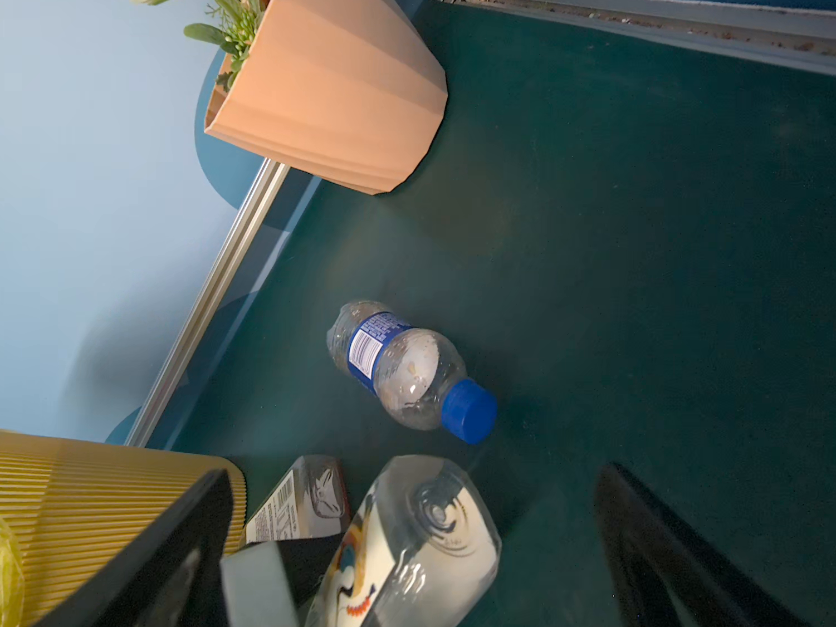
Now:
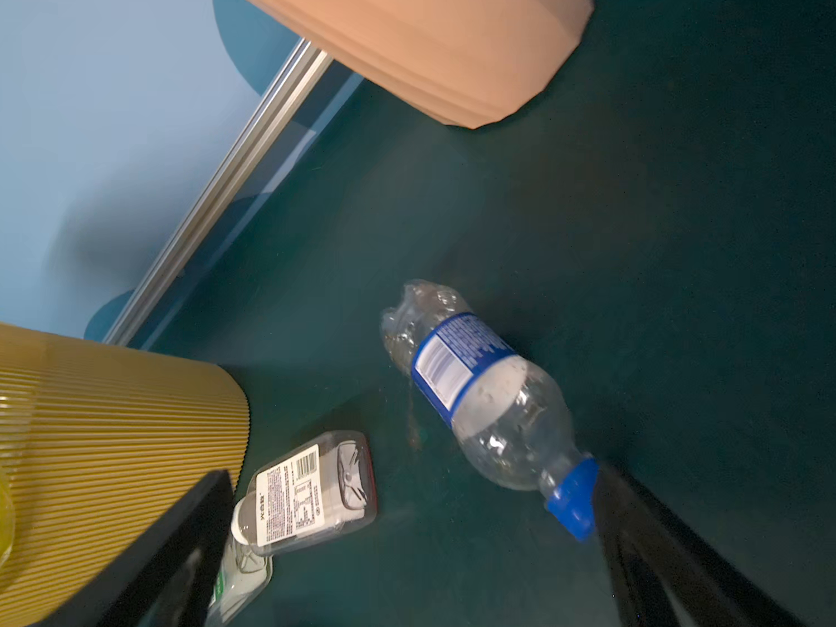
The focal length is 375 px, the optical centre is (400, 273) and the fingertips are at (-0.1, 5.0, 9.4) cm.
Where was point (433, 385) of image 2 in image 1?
[360, 365]
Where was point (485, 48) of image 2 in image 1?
[370, 131]
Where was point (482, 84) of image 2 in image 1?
[381, 156]
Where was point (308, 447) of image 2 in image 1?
[285, 476]
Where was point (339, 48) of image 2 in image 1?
[273, 151]
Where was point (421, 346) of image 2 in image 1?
[350, 341]
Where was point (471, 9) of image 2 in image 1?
[349, 108]
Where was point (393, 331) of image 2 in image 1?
[334, 341]
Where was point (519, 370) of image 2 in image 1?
[417, 334]
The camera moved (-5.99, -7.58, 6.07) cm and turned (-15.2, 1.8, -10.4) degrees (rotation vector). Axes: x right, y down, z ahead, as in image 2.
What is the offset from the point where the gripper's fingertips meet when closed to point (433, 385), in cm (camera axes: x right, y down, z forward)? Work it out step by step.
Same point in image 1: (360, 365)
Lens distortion: small
Corrected for the turn = (360, 365) rotated by (15.2, -1.8, 10.4) degrees = (343, 255)
Shift in y = 255 - 385 = -130 px
Pixels from centre = 255 - 273 = -18 px
Depth = (focal length * move down - pixels from centre * move ahead) / shift = (375 * (-7.58) - (-18) * 6.07) / (-130) = (-2842.5 - (-109.26)) / (-130) = -2733.24 / (-130) = 21.0 cm
Right of the camera: about 1.9 cm
Down from the camera: about 5.9 cm
Offset = (right, down, depth) - fingertips = (1.9, 5.9, 21.0) - (-0.1, 5.0, 9.4) = (2.0, 0.9, 11.6) cm
Between the fingers? no
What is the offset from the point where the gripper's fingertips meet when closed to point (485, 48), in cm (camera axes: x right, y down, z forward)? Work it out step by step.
Same point in image 1: (370, 131)
Lens distortion: small
Corrected for the turn = (370, 131) rotated by (15.2, -1.8, 10.4) degrees = (393, -4)
Shift in x = 393 - 485 = -92 px
Pixels from centre = 393 - 400 = -7 px
Depth = (focal length * move right - pixels from centre * move ahead) / shift = (375 * (-5.99) - (-7) * 6.07) / (-92) = (-2246.25 - (-42.49)) / (-92) = -2203.76 / (-92) = 24.0 cm
Right of the camera: about 5.5 cm
Down from the camera: about -13.4 cm
Offset = (right, down, depth) - fingertips = (5.5, -13.4, 24.0) - (-0.1, 5.0, 9.4) = (5.6, -18.4, 14.6) cm
Between the fingers? no
